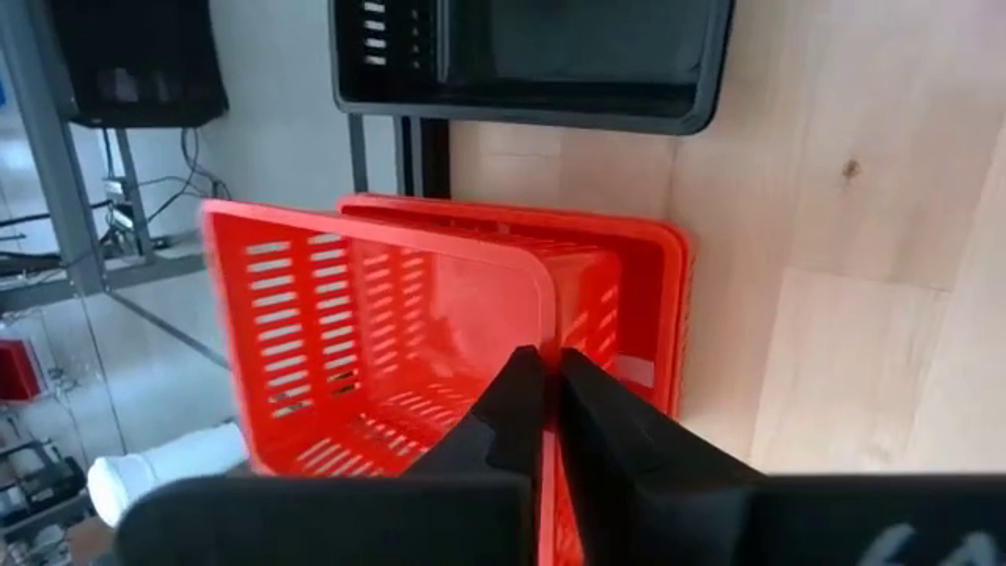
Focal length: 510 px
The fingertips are 111 millimeters off the table.
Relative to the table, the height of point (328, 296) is 76 millimeters.
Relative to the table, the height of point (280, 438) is 107 millimeters.
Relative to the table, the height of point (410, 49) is 25 millimeters.
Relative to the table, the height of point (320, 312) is 80 millimeters.
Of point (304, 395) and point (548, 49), point (548, 49) is lower.
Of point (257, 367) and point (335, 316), point (335, 316) is lower.
